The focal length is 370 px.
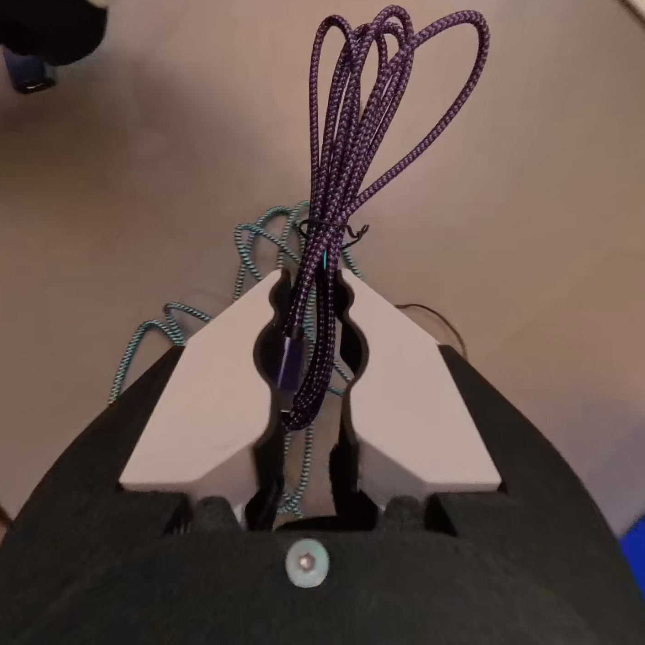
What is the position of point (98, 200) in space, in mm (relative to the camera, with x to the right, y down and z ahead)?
(-128, -70, 203)

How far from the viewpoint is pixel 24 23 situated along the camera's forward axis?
15.2 cm

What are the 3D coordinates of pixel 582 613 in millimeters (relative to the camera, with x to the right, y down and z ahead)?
(34, 38, 51)

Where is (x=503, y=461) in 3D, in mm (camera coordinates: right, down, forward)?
(33, 25, 69)

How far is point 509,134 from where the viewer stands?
22.3 cm

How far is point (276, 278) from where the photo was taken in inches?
4.77

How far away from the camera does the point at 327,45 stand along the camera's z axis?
0.216 meters

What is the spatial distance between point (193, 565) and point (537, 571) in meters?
0.048

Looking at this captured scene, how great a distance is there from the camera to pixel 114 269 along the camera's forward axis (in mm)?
201

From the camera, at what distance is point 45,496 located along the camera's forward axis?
0.061 meters

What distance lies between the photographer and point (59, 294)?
19.8 centimetres

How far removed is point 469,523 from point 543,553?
0.010 m

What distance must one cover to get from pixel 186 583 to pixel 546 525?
0.177 feet

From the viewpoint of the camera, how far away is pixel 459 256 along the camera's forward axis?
0.217 meters

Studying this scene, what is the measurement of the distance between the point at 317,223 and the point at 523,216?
156mm

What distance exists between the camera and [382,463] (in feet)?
0.226

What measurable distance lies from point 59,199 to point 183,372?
0.184 m
